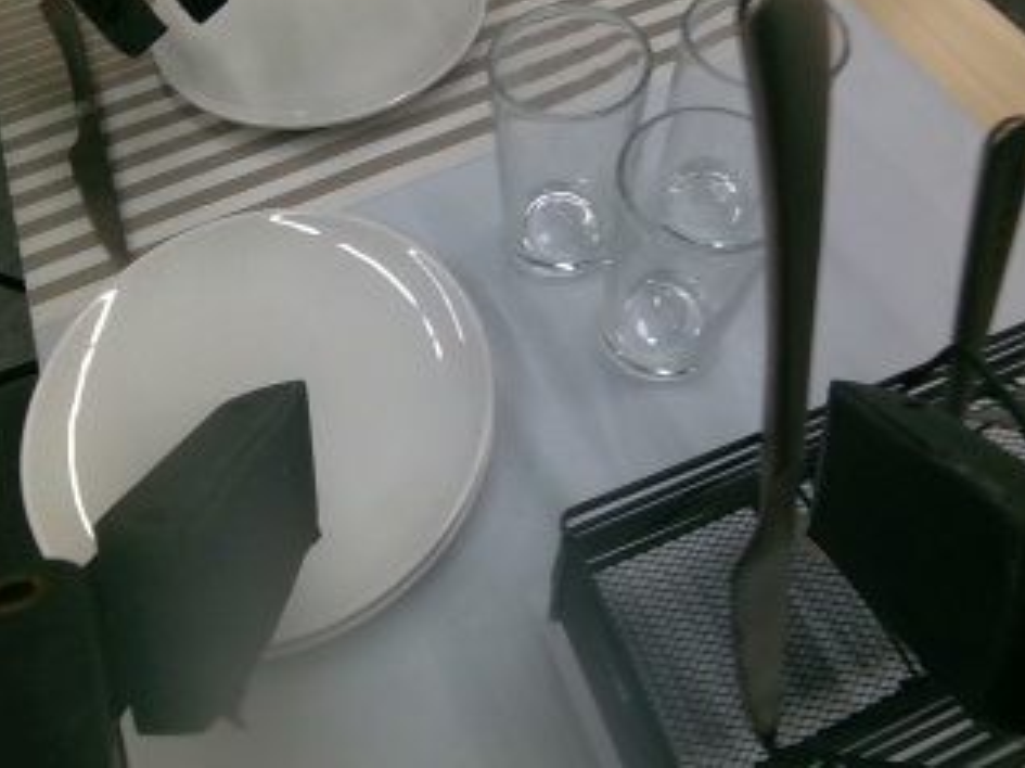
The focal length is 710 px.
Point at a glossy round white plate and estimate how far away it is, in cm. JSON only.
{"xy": [304, 56], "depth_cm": 42.5}
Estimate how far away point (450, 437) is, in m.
0.297
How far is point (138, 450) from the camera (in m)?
0.311
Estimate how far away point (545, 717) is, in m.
0.264
